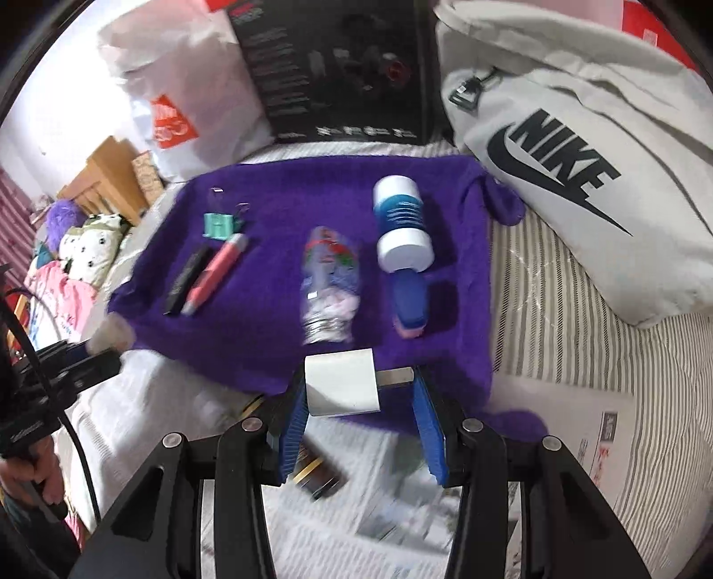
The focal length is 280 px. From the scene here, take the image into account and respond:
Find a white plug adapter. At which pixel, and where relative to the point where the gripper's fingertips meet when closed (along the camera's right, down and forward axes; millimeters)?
[342,382], offset (-9, -6, -26)

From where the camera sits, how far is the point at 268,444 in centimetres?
7.0

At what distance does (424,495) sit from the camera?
130 mm

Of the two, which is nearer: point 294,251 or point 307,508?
point 307,508

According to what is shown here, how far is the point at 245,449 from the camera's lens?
0.063 metres

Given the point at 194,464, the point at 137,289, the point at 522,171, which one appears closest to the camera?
the point at 194,464

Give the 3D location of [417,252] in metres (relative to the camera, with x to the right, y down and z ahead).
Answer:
(0.035, -0.032, 0.172)

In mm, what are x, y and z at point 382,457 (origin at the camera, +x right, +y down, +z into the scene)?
(12, 93, 146)

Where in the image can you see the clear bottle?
[327, 286]

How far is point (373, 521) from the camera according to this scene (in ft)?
0.414

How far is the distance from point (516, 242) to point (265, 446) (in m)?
0.226

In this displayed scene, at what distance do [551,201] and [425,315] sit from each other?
5.72 inches

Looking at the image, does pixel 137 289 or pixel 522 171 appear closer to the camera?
pixel 522 171

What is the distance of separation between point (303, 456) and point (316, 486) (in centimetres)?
2.0

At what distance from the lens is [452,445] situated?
0.068 m

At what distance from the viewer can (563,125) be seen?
125mm

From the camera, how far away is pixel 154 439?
0.165 meters

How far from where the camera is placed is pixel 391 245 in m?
0.171

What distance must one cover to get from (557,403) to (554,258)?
121 millimetres
